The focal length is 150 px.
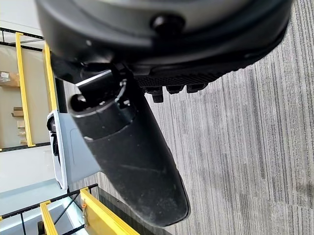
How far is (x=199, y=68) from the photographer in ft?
0.223

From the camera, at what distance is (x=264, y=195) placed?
1.827 ft

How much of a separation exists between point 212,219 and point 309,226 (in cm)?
37.0

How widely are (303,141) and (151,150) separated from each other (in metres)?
0.612

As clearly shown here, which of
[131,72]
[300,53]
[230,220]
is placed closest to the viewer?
[131,72]

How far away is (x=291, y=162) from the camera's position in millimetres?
491

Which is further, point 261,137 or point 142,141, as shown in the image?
point 261,137

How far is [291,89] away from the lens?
18.44 inches

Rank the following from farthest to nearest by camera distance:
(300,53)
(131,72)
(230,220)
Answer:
1. (230,220)
2. (300,53)
3. (131,72)

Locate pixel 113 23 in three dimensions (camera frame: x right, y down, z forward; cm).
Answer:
(-1.3, -3.1, 4.7)

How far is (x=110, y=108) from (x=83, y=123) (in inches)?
0.58

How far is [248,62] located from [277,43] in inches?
0.49

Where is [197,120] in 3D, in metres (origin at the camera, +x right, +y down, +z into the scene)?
(0.205, -0.007, 0.738)

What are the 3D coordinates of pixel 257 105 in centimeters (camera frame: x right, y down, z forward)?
(36.8, -6.2, 54.0)

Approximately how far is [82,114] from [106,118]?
1.1cm

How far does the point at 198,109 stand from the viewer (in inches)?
28.74

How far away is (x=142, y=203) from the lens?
0.266 feet

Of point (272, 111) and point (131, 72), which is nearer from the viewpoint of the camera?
point (131, 72)

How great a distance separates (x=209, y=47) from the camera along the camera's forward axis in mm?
57

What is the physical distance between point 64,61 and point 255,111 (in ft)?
2.067

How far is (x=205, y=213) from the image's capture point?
75.5 cm

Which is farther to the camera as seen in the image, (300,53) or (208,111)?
(208,111)

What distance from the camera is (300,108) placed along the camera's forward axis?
1.524 ft
